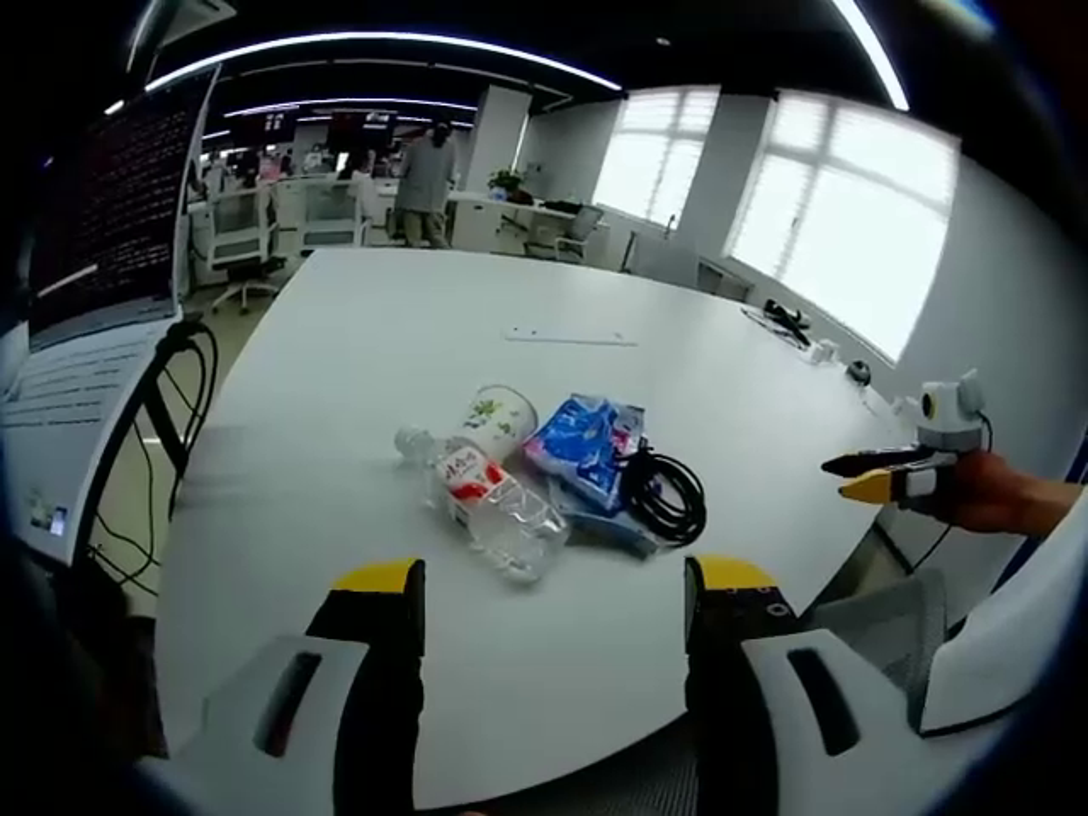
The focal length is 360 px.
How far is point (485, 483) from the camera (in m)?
0.270
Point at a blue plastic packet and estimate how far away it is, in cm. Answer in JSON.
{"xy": [590, 432], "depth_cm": 39.6}
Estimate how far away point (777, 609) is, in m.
0.066
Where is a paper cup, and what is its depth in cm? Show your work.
Position in the image: (500, 420)
Endpoints: (469, 405), (525, 437)
Size in the image = √((525 − 469)² + (437 − 405)²) = 64 px
Actual size ≈ 6.2 cm
Depth = focal length × actual size / size in the image = 360 × 6.2 / 64 = 34.9 cm
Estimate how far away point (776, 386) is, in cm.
78.3
